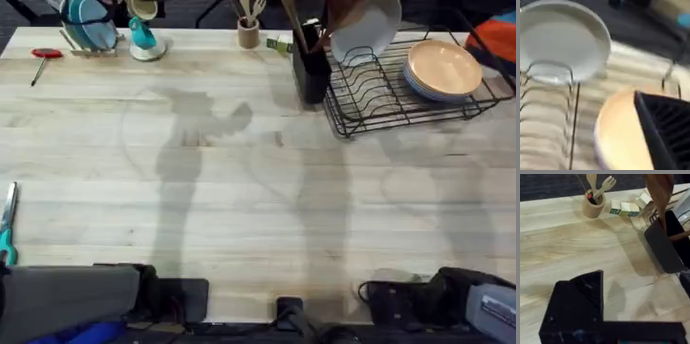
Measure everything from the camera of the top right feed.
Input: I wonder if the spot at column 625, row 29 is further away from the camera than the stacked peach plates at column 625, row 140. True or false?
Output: True.
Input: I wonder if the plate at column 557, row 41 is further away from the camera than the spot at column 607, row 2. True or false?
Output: False.
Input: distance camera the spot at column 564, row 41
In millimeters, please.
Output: It's roughly 537 mm from the lens.
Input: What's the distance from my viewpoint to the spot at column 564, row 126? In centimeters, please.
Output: Estimated at 55.5 cm.
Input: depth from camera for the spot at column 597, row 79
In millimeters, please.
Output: It's roughly 618 mm from the lens.
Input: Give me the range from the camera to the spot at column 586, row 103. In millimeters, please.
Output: Looks like 587 mm.
